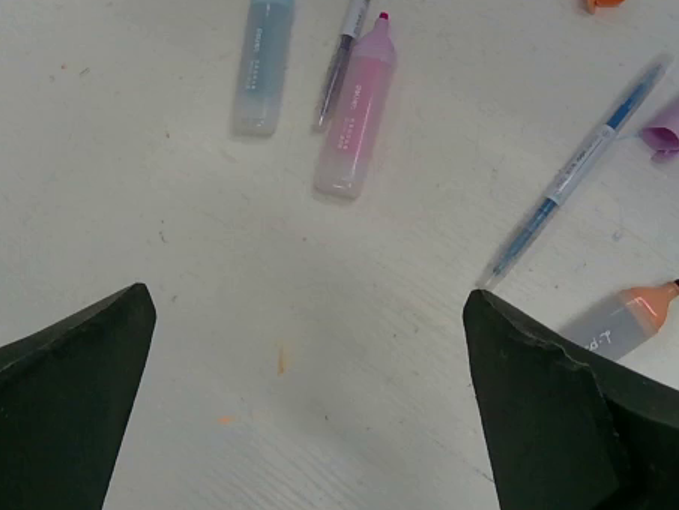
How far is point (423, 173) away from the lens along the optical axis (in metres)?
0.298

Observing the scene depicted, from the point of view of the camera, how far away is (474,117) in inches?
11.88

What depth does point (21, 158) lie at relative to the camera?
1.052 feet

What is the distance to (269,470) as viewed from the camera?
0.273 metres

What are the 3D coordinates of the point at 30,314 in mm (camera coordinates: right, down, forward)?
(-160, 31, 300)

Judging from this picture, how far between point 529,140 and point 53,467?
0.861ft

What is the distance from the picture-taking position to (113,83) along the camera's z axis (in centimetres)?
32.6

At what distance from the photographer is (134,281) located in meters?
0.299

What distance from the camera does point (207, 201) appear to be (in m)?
0.305

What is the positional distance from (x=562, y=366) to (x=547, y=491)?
0.068 ft

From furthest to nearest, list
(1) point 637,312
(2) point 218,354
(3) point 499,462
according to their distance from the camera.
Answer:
1. (2) point 218,354
2. (1) point 637,312
3. (3) point 499,462

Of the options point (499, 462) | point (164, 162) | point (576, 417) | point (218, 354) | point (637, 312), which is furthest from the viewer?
point (164, 162)

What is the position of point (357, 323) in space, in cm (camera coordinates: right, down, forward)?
(0.9, 3.3, 28.4)

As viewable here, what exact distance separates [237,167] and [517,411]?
0.746ft

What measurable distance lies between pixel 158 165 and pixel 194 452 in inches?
5.81

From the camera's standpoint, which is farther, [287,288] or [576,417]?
[287,288]

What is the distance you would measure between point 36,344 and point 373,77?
0.236 meters

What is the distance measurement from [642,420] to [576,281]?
222 millimetres

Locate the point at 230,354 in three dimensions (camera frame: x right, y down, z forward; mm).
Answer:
(-53, 48, 286)

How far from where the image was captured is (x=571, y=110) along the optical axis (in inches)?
11.73

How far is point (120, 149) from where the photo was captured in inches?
12.45

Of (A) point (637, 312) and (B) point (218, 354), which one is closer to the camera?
(A) point (637, 312)

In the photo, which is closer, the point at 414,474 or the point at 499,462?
the point at 499,462
